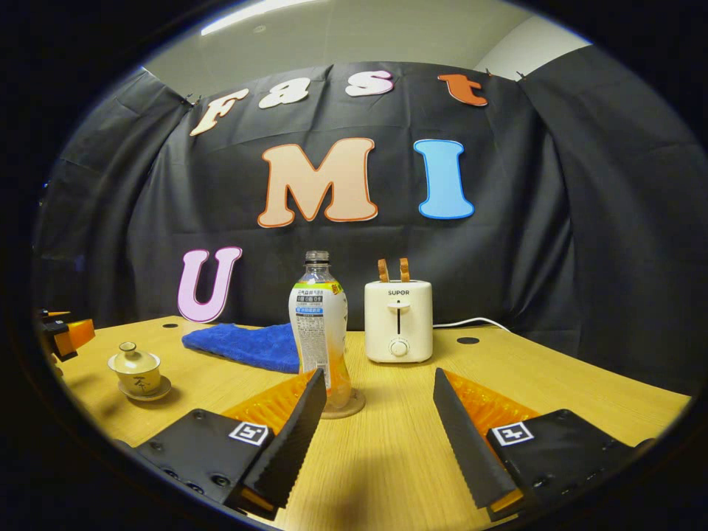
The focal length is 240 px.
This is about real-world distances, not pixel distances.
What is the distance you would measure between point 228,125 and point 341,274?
104.7 cm

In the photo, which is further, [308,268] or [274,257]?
[274,257]

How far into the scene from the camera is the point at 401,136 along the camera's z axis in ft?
2.424

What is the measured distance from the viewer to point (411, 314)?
1.295 feet

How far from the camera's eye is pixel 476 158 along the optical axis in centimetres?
71.2

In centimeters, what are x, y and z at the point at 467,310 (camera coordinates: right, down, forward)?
(37.2, 16.7, 70.7)

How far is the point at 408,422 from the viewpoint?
209mm

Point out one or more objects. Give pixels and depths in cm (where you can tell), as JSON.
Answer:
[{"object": "blue cloth", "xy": [244, 344], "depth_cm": 43.5}, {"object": "water bottle", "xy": [320, 332]}, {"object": "white toaster", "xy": [398, 321], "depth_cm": 39.9}, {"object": "teacup", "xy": [137, 371]}, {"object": "coaster", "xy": [347, 407], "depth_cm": 24.9}]

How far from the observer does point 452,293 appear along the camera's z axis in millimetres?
711

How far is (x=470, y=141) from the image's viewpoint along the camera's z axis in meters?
0.714

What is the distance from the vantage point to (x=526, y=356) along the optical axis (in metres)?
0.342

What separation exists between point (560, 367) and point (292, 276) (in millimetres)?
796

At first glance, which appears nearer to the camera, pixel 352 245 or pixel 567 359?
pixel 567 359

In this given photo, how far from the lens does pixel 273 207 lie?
0.779 metres

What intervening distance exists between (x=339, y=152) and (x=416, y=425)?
859mm

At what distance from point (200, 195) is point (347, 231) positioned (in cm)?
73.7

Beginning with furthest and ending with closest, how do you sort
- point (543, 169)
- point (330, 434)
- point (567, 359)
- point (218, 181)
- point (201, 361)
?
point (218, 181) > point (543, 169) > point (201, 361) > point (567, 359) > point (330, 434)

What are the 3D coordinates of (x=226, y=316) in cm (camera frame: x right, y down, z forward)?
(-51.0, 21.7, 82.3)
